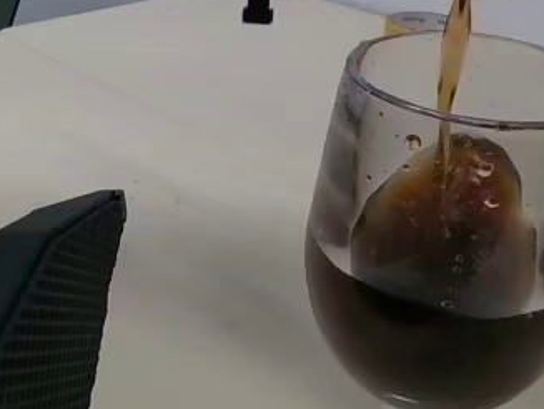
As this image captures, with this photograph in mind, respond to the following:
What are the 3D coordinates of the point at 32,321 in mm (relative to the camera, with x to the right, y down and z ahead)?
(-25, 12, 69)

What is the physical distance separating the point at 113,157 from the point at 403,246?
0.37m

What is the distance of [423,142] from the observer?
0.450ft

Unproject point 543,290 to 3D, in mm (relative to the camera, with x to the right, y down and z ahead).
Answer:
(60, 19, 145)

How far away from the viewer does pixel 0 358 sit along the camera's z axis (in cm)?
6.3

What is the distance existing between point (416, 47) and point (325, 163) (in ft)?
0.12

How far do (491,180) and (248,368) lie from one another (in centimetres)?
20.6

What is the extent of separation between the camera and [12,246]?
75 mm

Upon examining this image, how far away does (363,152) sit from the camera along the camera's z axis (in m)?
0.15

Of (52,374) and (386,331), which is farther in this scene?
(386,331)

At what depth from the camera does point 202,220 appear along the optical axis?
418mm

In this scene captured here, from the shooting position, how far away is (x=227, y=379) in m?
0.31

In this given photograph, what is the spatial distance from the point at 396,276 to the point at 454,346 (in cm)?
2.0

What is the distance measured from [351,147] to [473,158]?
2.9cm

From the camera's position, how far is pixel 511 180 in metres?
0.14

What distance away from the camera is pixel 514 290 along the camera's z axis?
5.65 inches

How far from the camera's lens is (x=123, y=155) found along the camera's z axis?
0.49 metres

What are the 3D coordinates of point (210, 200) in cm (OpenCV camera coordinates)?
(-4.1, -0.3, 43.9)
